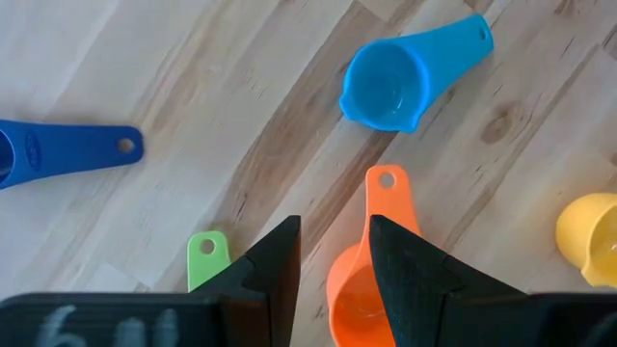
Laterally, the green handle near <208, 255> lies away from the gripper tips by 3.4 in left.
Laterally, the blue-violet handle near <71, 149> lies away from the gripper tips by 7.0 in left.
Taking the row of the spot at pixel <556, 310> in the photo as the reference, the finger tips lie above it.
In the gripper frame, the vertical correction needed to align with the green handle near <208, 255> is 3.0 in down.
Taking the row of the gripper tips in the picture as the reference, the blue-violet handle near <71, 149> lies above it.
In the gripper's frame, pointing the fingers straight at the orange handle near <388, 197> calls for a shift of 1.6 in right and 1.1 in down.
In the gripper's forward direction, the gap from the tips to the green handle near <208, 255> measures 3.8 in.
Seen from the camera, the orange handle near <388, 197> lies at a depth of 8.2 in.
